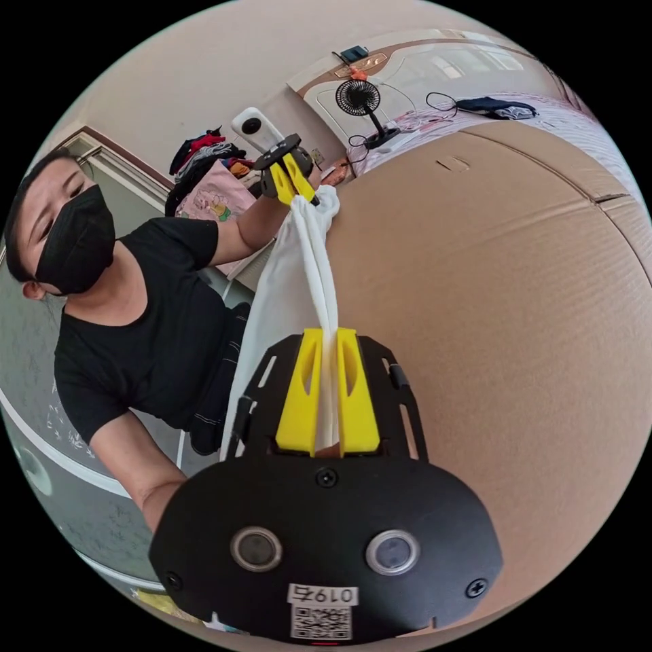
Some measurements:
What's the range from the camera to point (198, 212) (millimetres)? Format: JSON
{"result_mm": 1127}
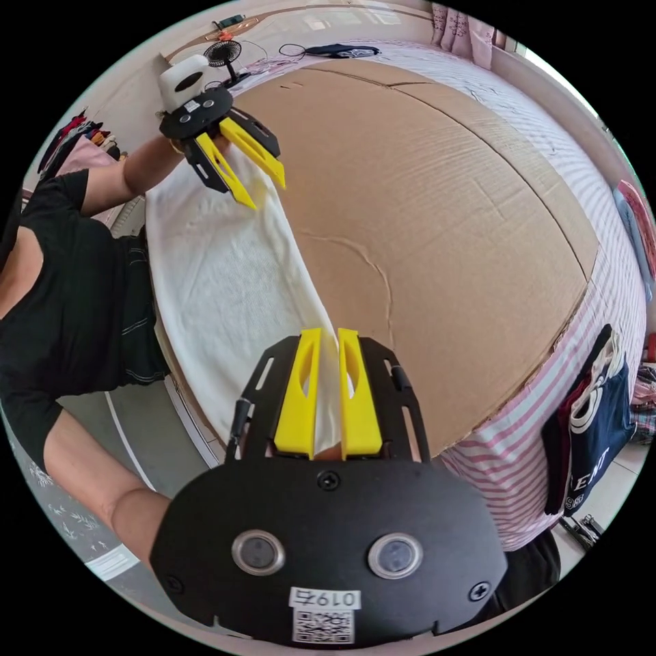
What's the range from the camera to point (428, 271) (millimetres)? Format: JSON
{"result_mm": 267}
